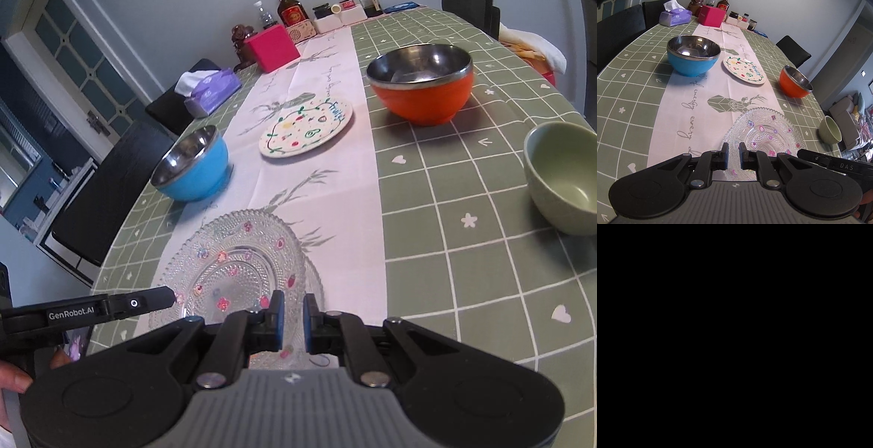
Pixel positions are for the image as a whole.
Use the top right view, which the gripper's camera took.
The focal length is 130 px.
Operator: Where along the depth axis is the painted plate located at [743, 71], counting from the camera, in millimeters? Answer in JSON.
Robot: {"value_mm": 383}
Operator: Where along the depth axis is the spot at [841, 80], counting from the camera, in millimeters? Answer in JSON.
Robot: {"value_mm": 1744}
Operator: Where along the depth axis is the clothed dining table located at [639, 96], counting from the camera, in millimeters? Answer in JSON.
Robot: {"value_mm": 196}
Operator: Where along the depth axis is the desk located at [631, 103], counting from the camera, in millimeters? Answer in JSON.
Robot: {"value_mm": 180}
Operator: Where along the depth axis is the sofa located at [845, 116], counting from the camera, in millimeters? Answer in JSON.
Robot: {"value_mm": 1795}
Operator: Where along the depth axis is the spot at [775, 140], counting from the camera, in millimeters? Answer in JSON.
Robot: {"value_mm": 203}
